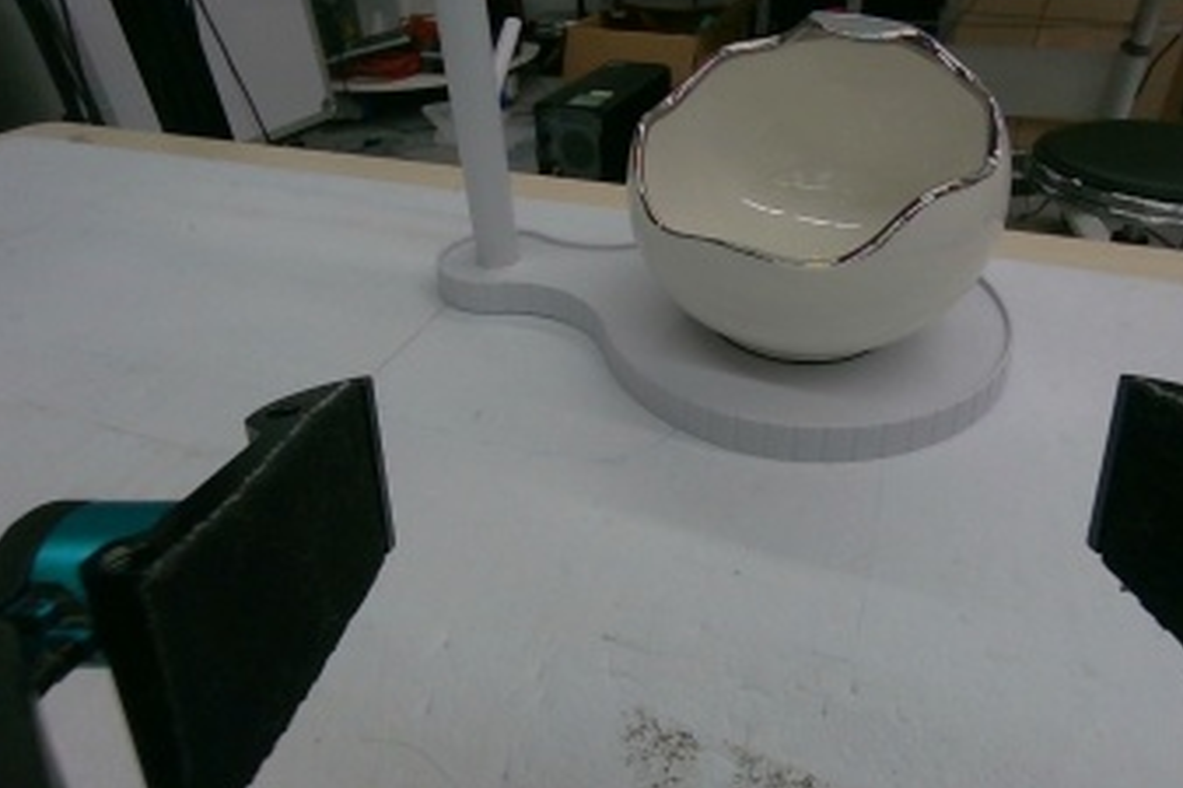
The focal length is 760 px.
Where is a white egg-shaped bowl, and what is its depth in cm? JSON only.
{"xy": [820, 173], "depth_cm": 31.5}
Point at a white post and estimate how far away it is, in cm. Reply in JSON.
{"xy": [491, 201], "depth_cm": 33.7}
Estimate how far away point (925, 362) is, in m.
0.283
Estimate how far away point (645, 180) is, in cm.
27.4
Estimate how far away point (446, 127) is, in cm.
260.8
